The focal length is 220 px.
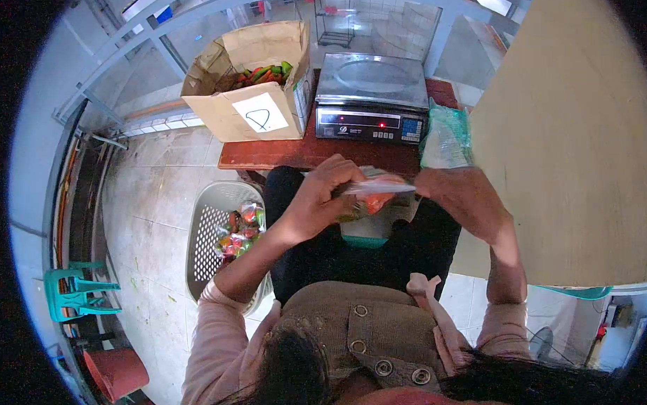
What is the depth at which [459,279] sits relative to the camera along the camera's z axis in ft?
2.94

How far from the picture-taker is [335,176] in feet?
0.85

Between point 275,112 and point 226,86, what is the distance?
380mm

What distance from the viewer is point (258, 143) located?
0.70m

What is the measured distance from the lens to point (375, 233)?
519 millimetres

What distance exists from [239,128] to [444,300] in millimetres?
1163

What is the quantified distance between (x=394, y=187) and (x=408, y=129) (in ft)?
1.41

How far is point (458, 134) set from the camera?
1.934 ft

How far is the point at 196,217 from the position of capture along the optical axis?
0.68 meters

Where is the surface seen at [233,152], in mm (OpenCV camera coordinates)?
(-319, -172, 703)

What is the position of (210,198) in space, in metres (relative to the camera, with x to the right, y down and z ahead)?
(-0.422, -0.012, 0.730)

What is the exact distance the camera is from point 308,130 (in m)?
0.68

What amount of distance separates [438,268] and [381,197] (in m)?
0.34

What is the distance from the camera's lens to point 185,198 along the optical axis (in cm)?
116.5

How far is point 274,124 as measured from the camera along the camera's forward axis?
0.57 metres

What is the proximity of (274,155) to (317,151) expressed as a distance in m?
0.14

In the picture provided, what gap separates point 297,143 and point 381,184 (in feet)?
1.56

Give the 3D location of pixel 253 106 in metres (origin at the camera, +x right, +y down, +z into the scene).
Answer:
(-0.181, -0.241, 0.493)
